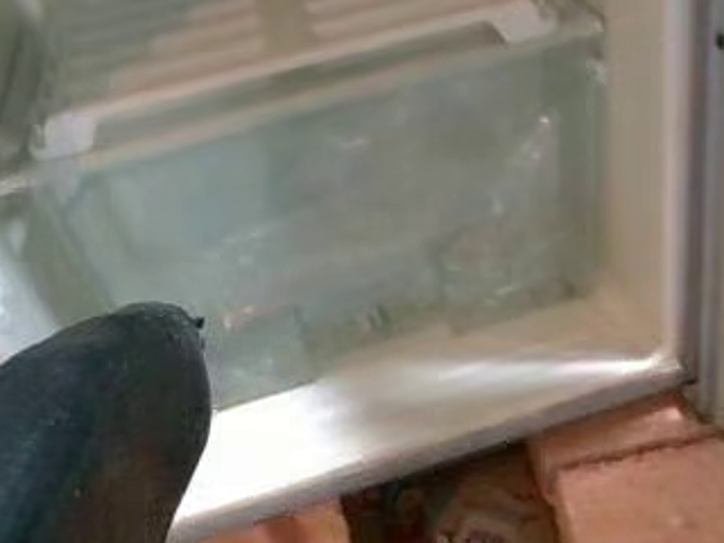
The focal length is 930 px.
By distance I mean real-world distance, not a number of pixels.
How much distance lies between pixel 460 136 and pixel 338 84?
0.09m

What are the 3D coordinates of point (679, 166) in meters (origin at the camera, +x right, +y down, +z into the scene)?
(0.184, -0.061, 0.521)

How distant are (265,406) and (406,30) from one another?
28.8 cm

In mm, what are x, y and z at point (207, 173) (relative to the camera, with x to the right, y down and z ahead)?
(-92, -58, 564)

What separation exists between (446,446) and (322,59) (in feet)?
0.89

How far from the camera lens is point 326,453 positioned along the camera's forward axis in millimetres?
629

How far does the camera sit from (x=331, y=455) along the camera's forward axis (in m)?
0.63

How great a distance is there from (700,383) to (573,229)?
14.2 centimetres

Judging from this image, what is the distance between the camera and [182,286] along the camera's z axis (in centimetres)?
61.2

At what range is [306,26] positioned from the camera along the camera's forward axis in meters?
0.57

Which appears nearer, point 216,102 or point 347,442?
point 216,102

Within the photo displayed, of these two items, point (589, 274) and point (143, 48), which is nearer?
point (143, 48)

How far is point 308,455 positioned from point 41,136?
265 millimetres

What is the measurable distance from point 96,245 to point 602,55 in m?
0.33

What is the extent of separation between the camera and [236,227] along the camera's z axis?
0.59 meters

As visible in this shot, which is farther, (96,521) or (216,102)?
(216,102)

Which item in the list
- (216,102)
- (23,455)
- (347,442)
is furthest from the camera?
(347,442)

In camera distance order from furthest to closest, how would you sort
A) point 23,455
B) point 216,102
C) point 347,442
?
point 347,442, point 216,102, point 23,455

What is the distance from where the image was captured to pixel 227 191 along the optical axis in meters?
0.57

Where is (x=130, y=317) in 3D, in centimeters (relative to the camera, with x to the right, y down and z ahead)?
(-2.2, 0.5, 8.9)

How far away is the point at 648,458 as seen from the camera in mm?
629

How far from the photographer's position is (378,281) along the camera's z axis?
648mm

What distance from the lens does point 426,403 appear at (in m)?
0.64
